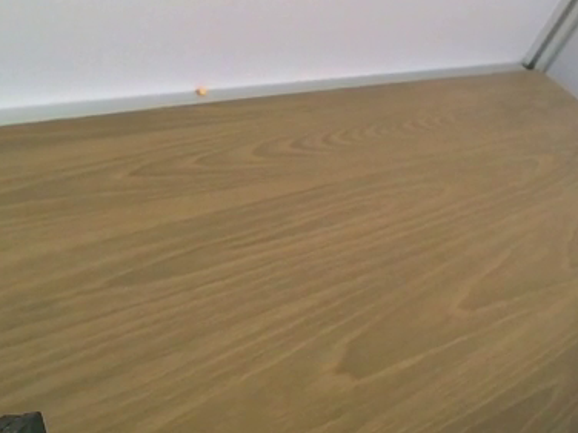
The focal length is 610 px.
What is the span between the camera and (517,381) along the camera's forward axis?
13.69 inches

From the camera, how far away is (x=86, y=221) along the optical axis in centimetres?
33.0

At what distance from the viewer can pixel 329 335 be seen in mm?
326

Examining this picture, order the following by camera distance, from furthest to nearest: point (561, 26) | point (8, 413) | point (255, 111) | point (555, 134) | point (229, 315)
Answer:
point (561, 26), point (555, 134), point (255, 111), point (229, 315), point (8, 413)

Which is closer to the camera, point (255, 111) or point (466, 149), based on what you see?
point (255, 111)

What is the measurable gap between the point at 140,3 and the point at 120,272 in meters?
0.190

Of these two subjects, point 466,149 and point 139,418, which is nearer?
point 139,418

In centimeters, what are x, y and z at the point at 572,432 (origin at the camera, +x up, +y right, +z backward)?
(-12.4, 16.2, -33.2)

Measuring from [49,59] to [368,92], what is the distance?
0.904ft

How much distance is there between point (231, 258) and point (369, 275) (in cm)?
8.8

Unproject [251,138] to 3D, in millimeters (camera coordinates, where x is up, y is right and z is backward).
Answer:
(55, -27, -437)

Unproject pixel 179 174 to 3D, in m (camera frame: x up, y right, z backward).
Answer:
(0.026, -0.068, -0.383)

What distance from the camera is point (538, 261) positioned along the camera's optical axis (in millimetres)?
447

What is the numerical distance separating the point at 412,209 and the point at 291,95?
0.143 metres

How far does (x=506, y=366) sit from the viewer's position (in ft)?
1.163

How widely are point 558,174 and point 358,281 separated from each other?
304 mm

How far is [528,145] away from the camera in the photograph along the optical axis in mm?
589

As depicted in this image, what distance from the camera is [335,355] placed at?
1.044 ft

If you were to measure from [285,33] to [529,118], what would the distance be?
0.980 feet

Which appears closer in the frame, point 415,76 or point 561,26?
point 415,76

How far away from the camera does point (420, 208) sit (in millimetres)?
445

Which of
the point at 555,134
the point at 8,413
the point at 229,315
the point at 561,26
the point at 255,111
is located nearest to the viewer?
the point at 8,413

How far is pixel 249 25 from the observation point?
0.471 meters
